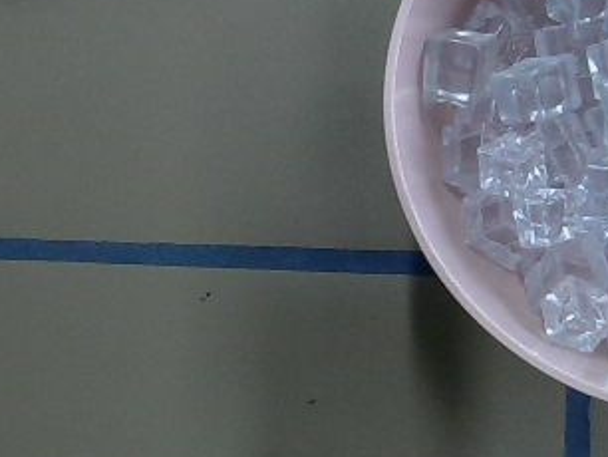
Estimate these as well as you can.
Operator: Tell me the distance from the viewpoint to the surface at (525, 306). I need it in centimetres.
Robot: 32.2 cm
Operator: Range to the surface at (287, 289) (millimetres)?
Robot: 399 mm
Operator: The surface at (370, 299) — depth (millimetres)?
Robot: 390 mm
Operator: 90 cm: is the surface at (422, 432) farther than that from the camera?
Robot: Nope
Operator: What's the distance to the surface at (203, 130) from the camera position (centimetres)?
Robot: 41.5 cm
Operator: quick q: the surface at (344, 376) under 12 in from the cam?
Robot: Nope
